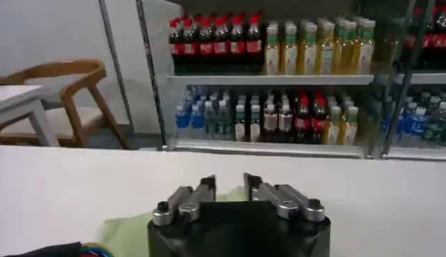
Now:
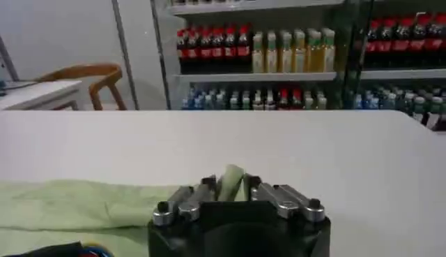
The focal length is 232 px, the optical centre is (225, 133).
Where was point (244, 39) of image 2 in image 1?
[255, 31]
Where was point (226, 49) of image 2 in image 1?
[232, 44]
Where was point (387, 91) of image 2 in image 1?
[435, 98]
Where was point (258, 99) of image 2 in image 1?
[271, 107]
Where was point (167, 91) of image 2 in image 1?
[157, 96]
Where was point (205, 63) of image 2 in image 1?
[205, 62]
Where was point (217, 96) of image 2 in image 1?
[220, 103]
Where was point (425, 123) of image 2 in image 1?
out of view
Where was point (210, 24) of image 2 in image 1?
[210, 11]
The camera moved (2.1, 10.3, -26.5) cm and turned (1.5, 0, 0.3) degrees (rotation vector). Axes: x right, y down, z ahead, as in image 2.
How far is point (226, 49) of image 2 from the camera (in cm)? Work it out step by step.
Match in image 1: (232, 44)
Lens distortion: small
Without the rotation = (232, 44) rotated by (-1.5, 0, -0.3) degrees = (231, 51)
Parallax in x = 231 - 226 = 5 px, too small to triangulate
Depth ≈ 125.3 cm
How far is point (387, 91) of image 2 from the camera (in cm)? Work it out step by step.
Match in image 1: (435, 98)
Lens distortion: small
Without the rotation = (435, 98) rotated by (-1.5, 0, -0.3) degrees = (434, 103)
Parallax in x = 434 - 387 = 47 px
Pixels from centre = 434 - 225 = 209 px
Depth = (focal length * move right - pixels from centre * move ahead) / parallax = (232 * 2.1 - 209 * (-26.5)) / 47 = (487.2 - (-5538.5)) / 47 = 6025.7 / 47 = 128.2 cm
